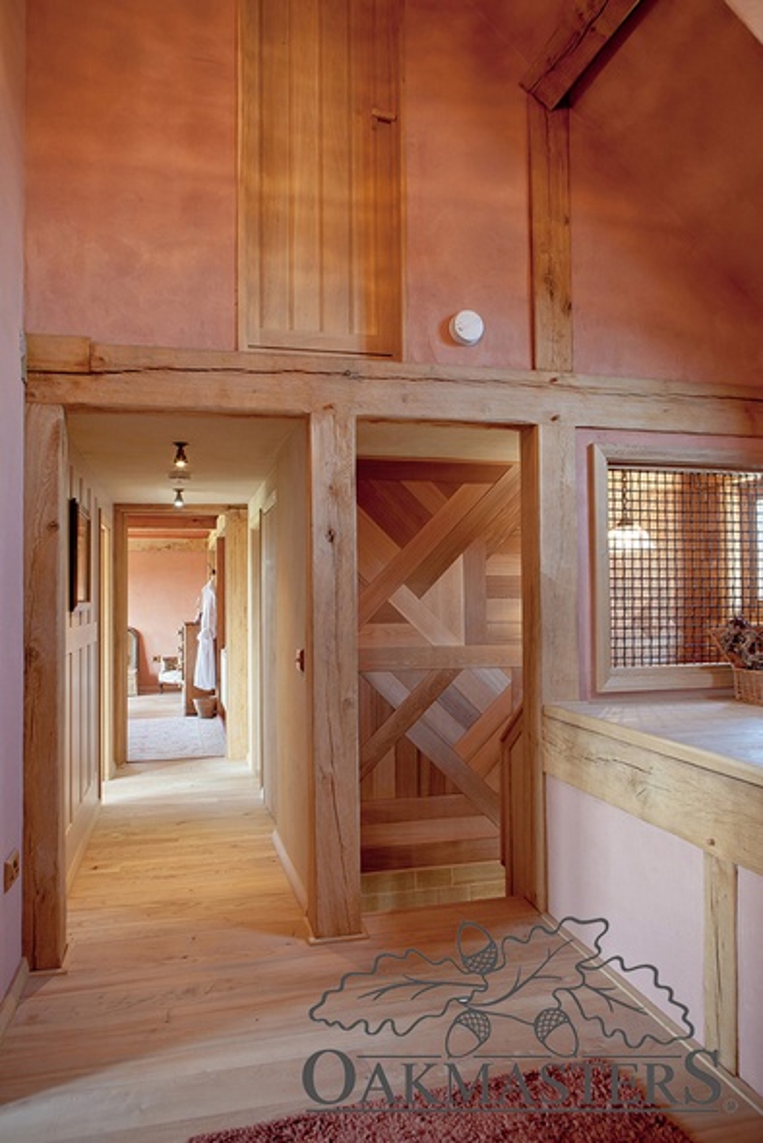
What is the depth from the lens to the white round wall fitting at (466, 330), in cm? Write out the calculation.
Edge pixels: (466, 309), (466, 346)
Actual size across the line of sight ~ 14.6 cm
Size in the image = 346 - 309 = 37 px
Focal length ~ 760 px
Depth = focal length * actual size / size in the image = 760 * 14.6 / 37 = 299.9 cm
